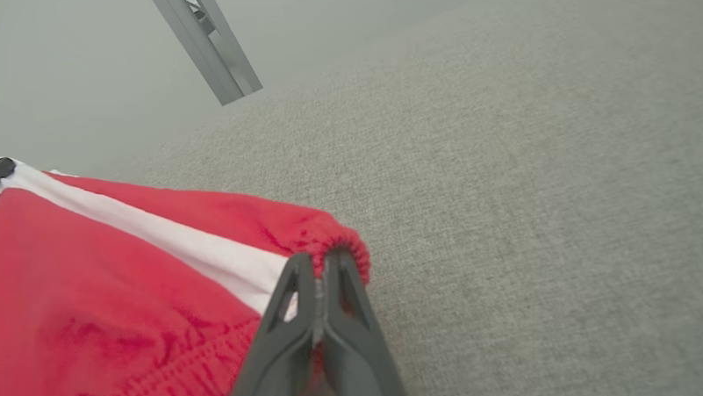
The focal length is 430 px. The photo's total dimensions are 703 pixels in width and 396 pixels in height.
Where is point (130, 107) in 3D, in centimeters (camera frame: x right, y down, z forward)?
(-35.1, -14.4, 66.0)

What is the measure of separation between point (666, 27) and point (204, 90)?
58.6 cm

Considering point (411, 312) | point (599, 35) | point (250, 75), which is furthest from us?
point (250, 75)

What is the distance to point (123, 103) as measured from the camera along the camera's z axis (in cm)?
65.6

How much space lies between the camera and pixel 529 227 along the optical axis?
0.141 metres

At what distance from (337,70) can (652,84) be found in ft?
0.645

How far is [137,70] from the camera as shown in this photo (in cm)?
62.7

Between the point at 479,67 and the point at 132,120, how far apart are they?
1.999ft

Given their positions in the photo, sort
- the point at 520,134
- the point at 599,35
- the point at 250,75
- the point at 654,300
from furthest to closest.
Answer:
the point at 250,75 → the point at 599,35 → the point at 520,134 → the point at 654,300

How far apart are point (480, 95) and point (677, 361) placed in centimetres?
14.3

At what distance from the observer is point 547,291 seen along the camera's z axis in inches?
4.82

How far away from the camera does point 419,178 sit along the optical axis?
0.590 feet

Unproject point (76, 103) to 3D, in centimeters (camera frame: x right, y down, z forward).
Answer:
(-43.5, -15.1, 64.9)

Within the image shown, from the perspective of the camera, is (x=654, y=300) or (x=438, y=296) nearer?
(x=654, y=300)

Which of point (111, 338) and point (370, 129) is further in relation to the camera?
point (370, 129)

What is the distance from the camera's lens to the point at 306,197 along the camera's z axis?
200mm

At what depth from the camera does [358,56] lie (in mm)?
325

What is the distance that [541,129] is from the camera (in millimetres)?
177

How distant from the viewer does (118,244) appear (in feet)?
0.573

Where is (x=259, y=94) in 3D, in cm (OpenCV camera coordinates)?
(-7.6, -8.4, 34.9)

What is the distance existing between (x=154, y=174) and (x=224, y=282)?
0.183 m

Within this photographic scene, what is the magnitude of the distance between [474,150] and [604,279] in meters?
0.076

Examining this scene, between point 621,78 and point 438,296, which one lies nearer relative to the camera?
point 438,296
